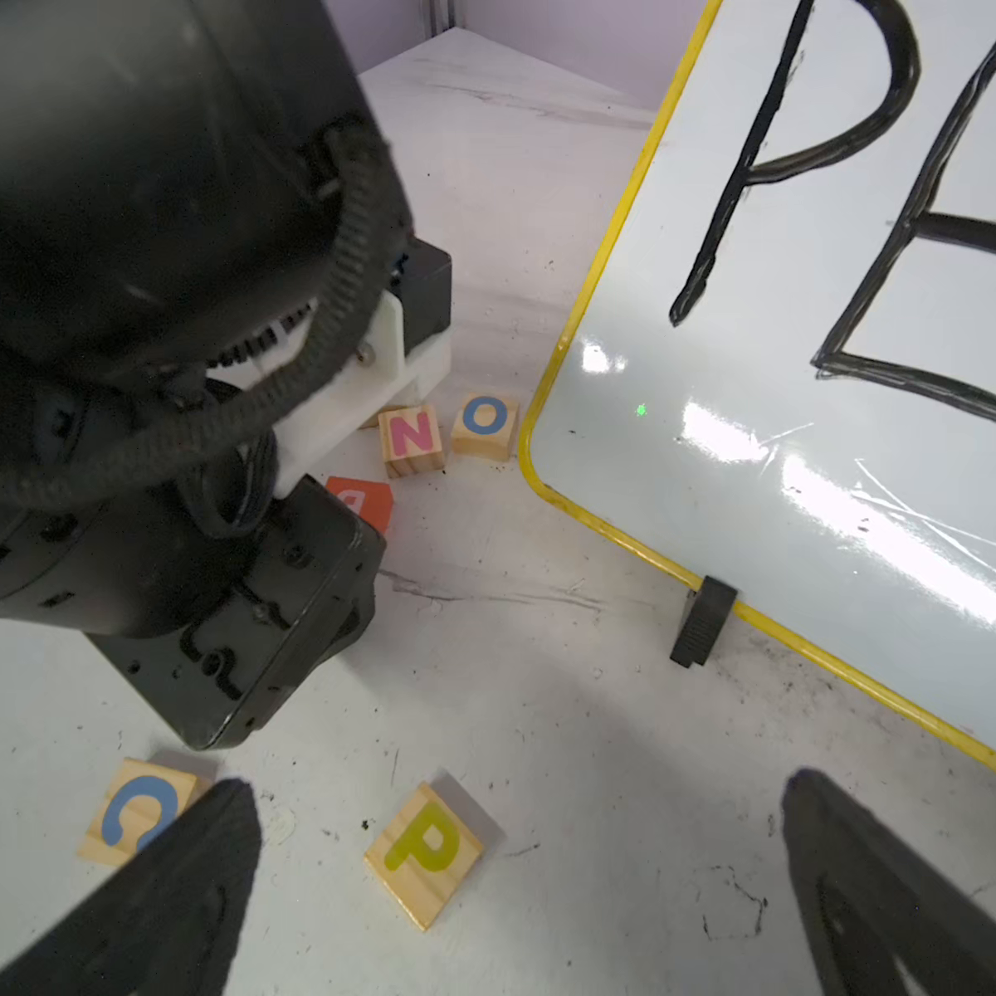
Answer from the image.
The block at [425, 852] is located 0.12 metres from the end effector's fingertips.
